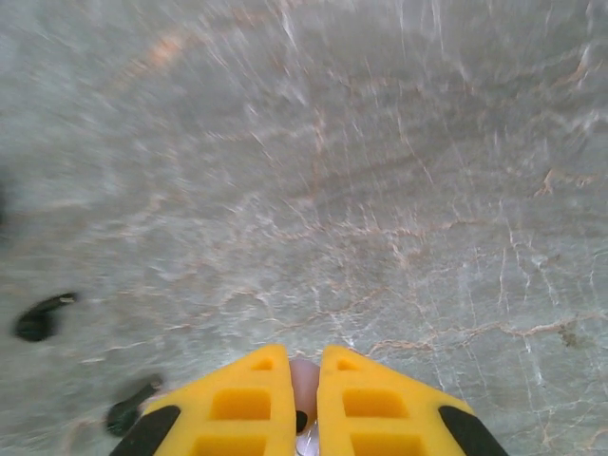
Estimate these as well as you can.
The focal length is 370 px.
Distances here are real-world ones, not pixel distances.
how far between the spot at column 260, row 245 and the spot at column 118, row 235
73mm
The spot at column 224, row 143 from the spot at column 419, row 33, distance?
106mm
Please estimate how far the spot at column 215, row 193 lies from the spot at column 365, row 142.
77mm
Would you say the spot at column 275, row 258 lies more than 90mm from where the camera is? True or false?
true
